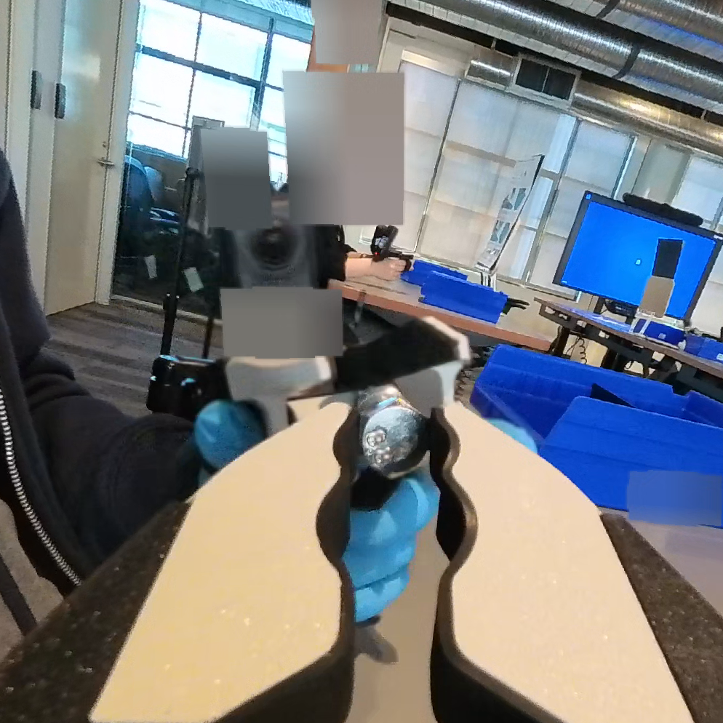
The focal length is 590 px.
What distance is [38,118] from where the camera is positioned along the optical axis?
305.7 centimetres

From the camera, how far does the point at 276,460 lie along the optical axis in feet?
0.344

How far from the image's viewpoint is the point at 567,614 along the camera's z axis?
7.2cm

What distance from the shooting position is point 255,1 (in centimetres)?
525.0

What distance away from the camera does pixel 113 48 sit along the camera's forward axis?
390.1cm

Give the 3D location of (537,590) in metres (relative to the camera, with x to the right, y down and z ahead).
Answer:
(0.025, 0.033, 0.076)

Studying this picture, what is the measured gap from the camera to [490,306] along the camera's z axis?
2.077 m

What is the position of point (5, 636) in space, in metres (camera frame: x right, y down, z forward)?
(-0.141, 0.113, 0.227)

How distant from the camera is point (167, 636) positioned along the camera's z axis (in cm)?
7.0

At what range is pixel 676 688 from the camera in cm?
6.2

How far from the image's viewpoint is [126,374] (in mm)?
2914

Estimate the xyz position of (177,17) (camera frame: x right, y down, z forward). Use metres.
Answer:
(-1.481, -2.731, 5.442)
